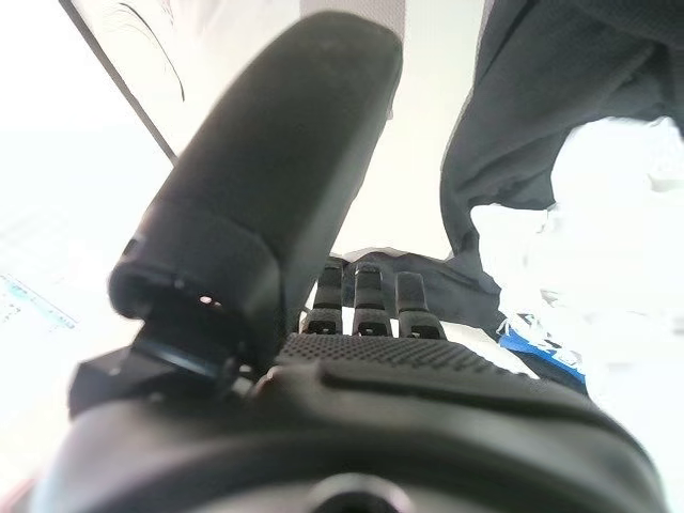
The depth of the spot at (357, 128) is 7 centimeters.
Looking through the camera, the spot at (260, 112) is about 6 centimeters away.
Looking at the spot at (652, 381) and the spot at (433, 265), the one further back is the spot at (433, 265).
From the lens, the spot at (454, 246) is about 42 centimeters away.
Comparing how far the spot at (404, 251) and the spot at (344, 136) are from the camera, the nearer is the spot at (344, 136).
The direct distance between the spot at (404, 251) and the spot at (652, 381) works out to 29 centimeters.
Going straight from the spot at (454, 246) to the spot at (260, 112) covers 40 centimeters.
